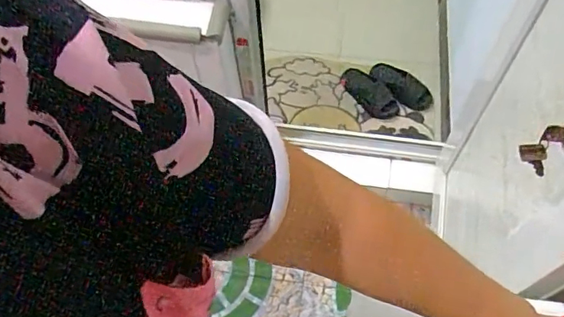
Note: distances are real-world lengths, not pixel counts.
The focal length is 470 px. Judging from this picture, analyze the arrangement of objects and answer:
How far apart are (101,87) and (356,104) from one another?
1.520 meters

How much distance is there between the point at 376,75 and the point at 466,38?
0.327 meters

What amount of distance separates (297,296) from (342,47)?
90.0 centimetres

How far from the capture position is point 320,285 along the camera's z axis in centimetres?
130.9

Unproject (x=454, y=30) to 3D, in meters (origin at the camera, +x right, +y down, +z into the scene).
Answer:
(0.531, -0.394, 1.454)

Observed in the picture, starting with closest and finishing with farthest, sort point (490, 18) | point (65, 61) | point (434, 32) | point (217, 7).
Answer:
point (65, 61) < point (217, 7) < point (490, 18) < point (434, 32)

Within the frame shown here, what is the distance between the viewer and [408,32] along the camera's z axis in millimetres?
1625

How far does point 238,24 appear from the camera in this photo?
1.042 meters

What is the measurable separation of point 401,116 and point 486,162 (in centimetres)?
39.8

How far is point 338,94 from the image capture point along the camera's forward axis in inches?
66.53

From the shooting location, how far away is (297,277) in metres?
1.328

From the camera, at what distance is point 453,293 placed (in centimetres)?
35.8

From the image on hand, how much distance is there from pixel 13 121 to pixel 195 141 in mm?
84

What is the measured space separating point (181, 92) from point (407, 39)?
151.1 centimetres

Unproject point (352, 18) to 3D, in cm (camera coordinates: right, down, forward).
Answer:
(25.0, -49.7, 167.0)

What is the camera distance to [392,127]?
5.340 ft

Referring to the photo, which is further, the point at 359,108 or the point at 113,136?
the point at 359,108

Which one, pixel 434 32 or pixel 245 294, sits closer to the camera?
pixel 245 294

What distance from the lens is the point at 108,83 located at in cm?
20.3

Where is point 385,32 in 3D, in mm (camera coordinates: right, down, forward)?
(365, -442, 1662)

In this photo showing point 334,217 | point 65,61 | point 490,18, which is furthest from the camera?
point 490,18

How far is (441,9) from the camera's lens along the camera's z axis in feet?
4.948
